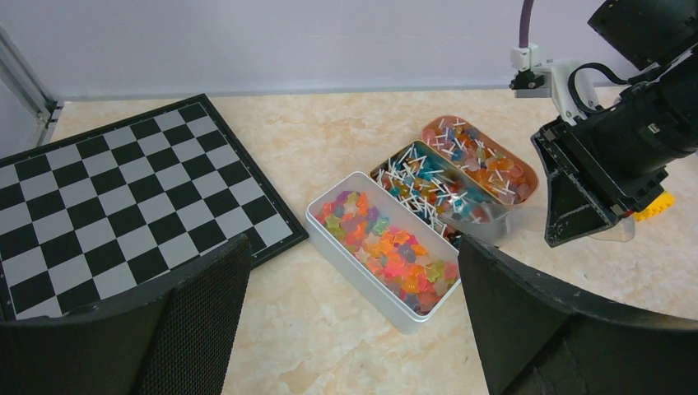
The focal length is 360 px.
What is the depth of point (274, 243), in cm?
44.1
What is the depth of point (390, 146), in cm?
58.8
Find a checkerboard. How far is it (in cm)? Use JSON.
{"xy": [123, 197], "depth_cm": 45.2}
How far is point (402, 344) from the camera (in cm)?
40.8
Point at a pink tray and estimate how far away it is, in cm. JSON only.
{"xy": [527, 177], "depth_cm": 53.9}
